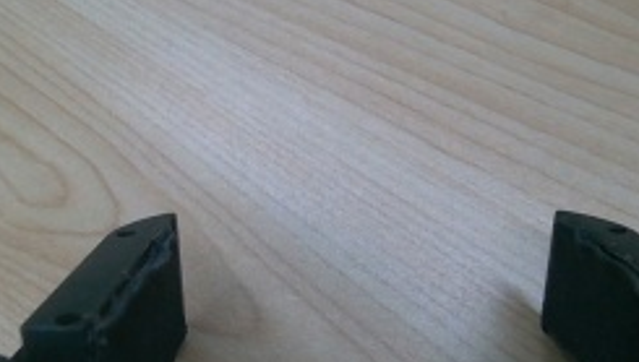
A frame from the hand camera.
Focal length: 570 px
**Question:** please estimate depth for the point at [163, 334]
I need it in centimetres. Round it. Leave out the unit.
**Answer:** 8

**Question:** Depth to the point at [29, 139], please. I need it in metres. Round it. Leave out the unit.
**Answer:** 0.13

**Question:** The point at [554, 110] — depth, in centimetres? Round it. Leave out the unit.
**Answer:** 13

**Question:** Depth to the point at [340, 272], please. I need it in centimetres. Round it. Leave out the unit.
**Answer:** 11

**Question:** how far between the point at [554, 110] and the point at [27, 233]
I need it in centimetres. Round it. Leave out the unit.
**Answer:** 12

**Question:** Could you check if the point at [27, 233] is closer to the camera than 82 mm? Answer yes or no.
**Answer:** No.

